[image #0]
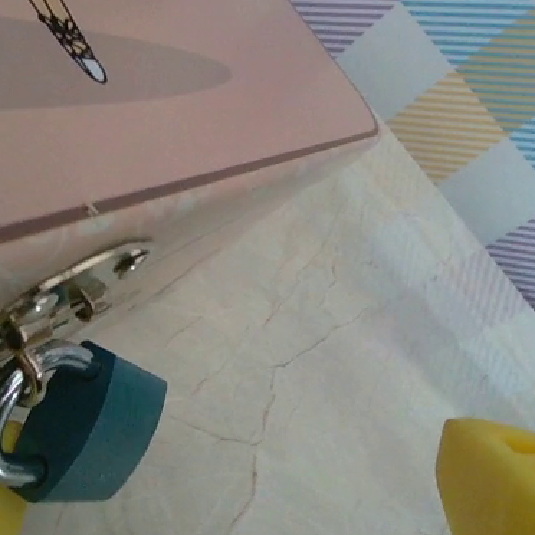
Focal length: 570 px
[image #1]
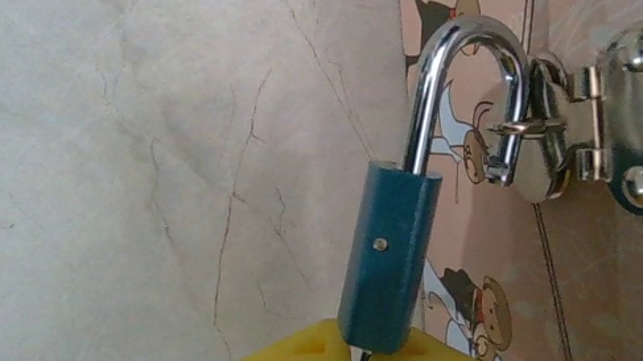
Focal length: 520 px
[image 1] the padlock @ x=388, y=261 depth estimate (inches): 3
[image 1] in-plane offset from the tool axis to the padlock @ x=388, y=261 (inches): right by 0, up by 1
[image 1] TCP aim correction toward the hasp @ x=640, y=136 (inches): right by 1, up by 2
